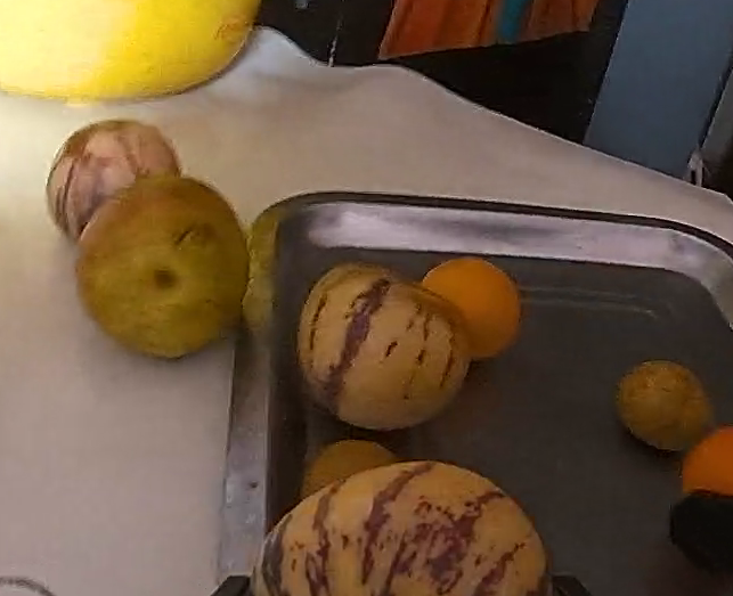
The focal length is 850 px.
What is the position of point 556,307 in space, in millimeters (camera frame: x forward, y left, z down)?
(302, -69, 3)

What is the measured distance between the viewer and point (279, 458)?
208 millimetres

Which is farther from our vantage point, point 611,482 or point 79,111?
point 79,111

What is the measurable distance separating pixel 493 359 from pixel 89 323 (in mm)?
129

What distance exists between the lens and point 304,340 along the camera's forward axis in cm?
22.8

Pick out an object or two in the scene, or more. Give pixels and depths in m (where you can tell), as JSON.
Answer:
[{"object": "tray", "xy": [632, 253], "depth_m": 0.336}, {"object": "small orange", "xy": [474, 304]}, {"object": "small brownish fruit", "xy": [349, 464]}, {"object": "table", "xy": [27, 424], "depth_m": 0.213}, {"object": "small yellow fruit", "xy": [666, 403], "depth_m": 0.233}]

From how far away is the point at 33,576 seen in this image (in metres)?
0.173

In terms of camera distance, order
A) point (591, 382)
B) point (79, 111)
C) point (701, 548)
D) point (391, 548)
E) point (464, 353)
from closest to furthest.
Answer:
point (391, 548)
point (701, 548)
point (464, 353)
point (591, 382)
point (79, 111)

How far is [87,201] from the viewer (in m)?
0.270

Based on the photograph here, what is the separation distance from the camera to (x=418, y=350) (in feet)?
0.704

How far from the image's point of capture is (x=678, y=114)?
1788 mm

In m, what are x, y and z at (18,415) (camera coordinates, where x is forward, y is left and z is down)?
(0.214, 0.094, 0.030)

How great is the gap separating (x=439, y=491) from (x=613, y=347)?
17.6 centimetres

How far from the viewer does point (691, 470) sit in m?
0.207

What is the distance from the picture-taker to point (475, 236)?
32.9cm

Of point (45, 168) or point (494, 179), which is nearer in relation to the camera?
point (45, 168)

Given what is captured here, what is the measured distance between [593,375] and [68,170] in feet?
0.618

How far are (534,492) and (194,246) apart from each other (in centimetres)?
11.3
